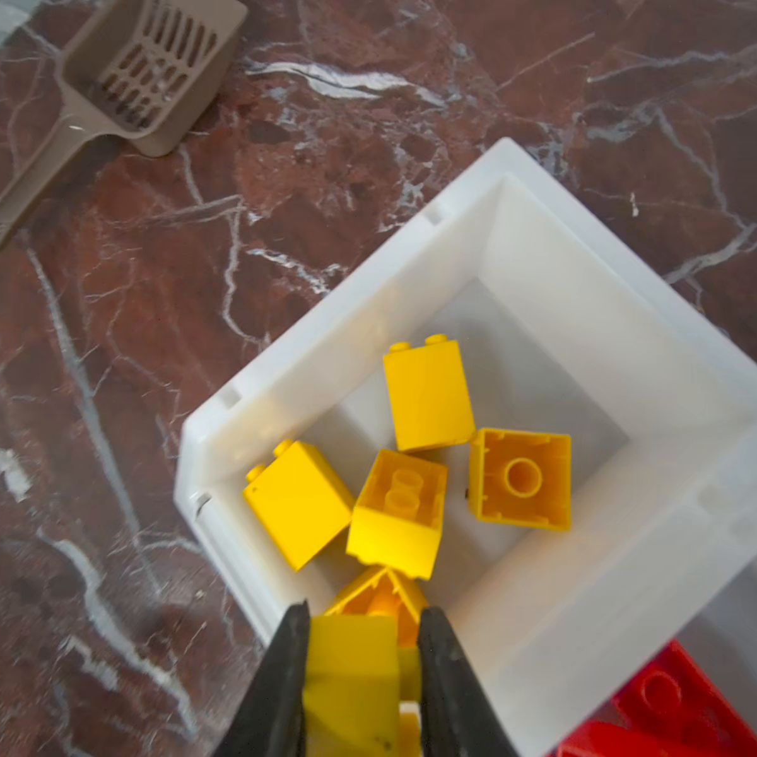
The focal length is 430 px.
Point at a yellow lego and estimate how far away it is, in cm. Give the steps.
Pixel: (426, 380)
Edge pixels: (389, 398), (467, 386)
Apparent size = √((467 − 389)² + (398 − 386)²) = 79 px
Physical size ≈ 3.2 cm
Depth = focal length × physical size / apparent size = 430 × 3.2 / 79 = 17.4 cm
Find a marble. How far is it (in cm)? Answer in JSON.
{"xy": [2, 608], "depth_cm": 22.1}
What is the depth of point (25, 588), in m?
0.221
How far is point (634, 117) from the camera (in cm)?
22.0
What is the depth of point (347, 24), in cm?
25.6
